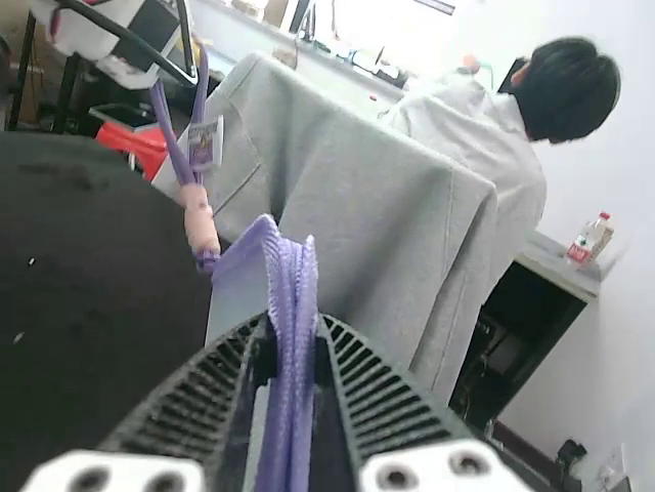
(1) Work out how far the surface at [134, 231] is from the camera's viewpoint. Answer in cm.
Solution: From where the picture was taken, the surface at [134, 231] is about 54.1 centimetres away.
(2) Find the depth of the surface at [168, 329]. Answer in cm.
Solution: In this image, the depth of the surface at [168, 329] is roughly 42.8 centimetres.
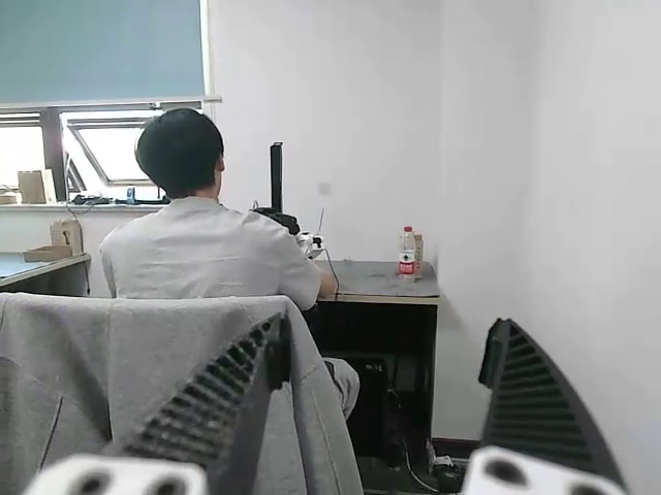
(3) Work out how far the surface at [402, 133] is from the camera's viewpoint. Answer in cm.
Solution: From where the picture was taken, the surface at [402, 133] is about 205.1 centimetres away.
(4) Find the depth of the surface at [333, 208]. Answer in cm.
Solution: In this image, the depth of the surface at [333, 208] is roughly 216.5 centimetres.
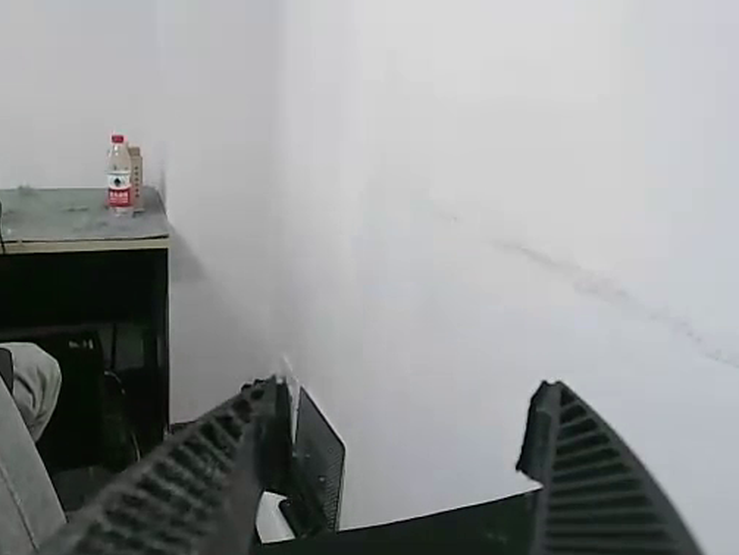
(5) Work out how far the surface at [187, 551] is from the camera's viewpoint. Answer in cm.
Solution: From where the picture was taken, the surface at [187, 551] is about 8.6 centimetres away.
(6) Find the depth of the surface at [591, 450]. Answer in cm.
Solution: In this image, the depth of the surface at [591, 450] is roughly 10.5 centimetres.
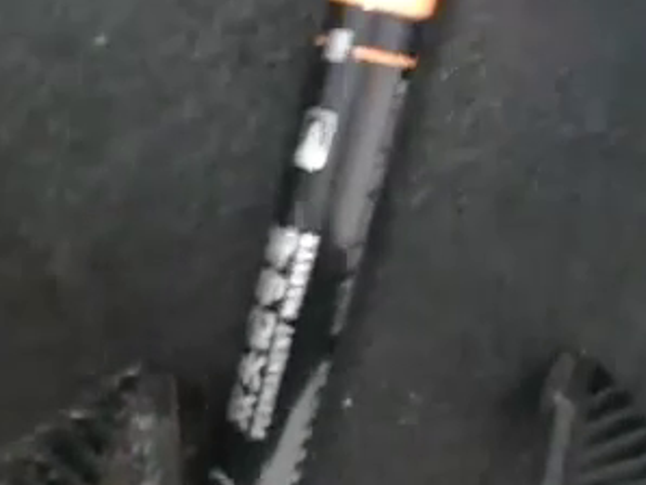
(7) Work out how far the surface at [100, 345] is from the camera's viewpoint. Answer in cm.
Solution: From where the picture was taken, the surface at [100, 345] is about 12.1 centimetres away.
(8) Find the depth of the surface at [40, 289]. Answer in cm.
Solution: In this image, the depth of the surface at [40, 289] is roughly 11.9 centimetres.
